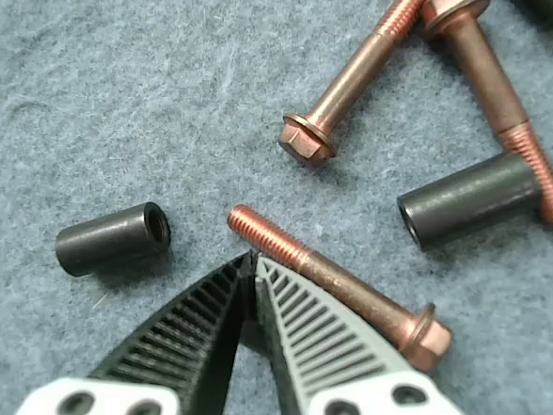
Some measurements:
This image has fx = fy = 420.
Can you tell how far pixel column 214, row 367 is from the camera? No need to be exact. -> I'd estimate 9 centimeters.
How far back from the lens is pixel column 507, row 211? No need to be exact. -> It's 12 centimeters away.
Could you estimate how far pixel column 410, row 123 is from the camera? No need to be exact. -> Maybe 14 centimeters.
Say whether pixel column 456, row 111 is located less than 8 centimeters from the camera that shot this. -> no
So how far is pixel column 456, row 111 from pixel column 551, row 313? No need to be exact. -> Somewhere around 7 centimeters.
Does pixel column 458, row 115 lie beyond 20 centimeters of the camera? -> no
